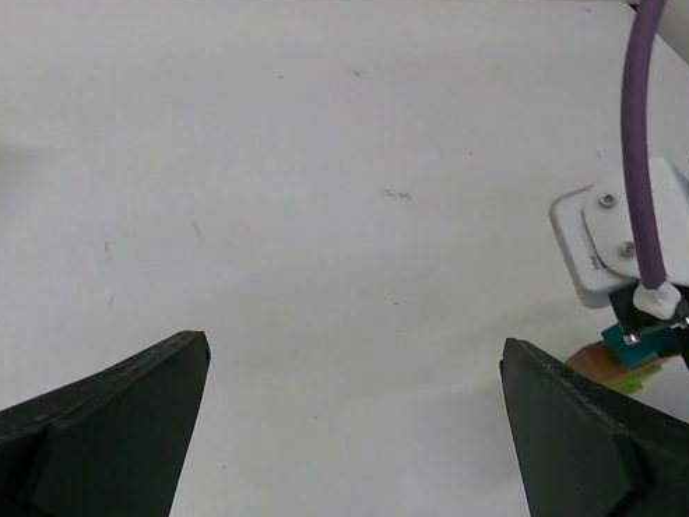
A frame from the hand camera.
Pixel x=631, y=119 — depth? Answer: About 15.6 cm
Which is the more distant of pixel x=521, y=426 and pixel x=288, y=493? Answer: Pixel x=288, y=493
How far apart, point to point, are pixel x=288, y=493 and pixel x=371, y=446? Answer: About 6.1 cm
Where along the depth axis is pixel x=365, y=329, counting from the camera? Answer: About 40.1 cm
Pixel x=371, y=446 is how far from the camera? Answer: About 35.0 cm
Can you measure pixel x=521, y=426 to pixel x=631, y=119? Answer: About 9.5 cm
